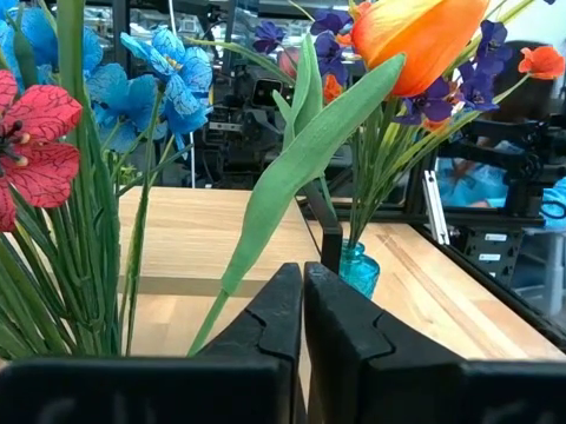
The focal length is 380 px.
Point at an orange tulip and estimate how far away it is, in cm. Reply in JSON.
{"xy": [422, 28], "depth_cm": 12.1}
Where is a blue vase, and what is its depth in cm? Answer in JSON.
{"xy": [360, 266], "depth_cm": 39.2}
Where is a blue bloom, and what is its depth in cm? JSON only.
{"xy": [178, 64], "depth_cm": 14.2}
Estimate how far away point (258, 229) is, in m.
0.153
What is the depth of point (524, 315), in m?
0.481
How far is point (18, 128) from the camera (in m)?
0.085
